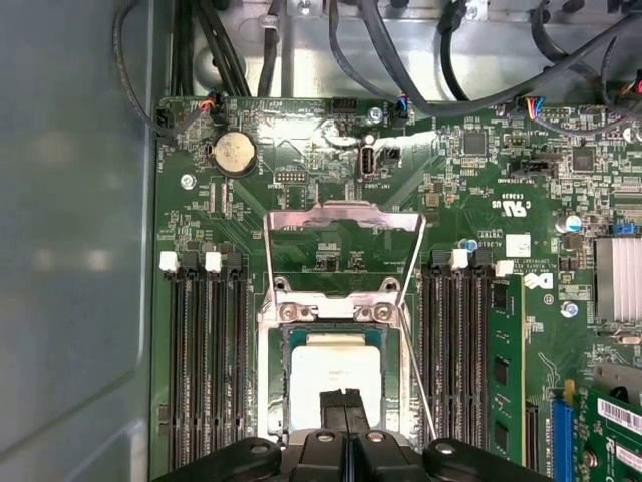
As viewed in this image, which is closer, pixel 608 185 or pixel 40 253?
pixel 40 253

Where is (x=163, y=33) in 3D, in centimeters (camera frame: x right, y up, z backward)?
(-8.2, 11.2, -20.8)

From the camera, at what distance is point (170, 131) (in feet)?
0.60

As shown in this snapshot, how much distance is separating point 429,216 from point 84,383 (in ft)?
0.55

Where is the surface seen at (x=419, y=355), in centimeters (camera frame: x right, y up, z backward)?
(5.0, -5.5, -19.8)

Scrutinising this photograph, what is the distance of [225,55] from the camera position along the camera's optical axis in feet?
0.70

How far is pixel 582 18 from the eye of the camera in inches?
8.81

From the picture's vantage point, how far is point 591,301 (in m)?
0.20

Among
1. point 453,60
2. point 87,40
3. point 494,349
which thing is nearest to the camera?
point 87,40

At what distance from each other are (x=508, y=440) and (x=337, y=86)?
0.637ft

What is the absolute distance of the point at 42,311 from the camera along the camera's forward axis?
119mm

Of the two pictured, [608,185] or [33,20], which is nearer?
[33,20]

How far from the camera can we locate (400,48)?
220 mm

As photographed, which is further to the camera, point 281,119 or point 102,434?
point 281,119

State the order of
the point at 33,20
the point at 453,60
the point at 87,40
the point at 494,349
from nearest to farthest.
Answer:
the point at 33,20, the point at 87,40, the point at 494,349, the point at 453,60

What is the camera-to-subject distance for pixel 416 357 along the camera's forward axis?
198mm

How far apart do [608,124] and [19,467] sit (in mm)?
278

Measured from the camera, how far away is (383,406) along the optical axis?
19.3cm

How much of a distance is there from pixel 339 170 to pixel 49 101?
124mm

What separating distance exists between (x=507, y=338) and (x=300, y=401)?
0.327 feet

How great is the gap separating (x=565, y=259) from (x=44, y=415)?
0.23 m

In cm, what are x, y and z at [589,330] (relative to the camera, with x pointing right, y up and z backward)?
(13.9, -4.4, -20.3)

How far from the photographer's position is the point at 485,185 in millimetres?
204
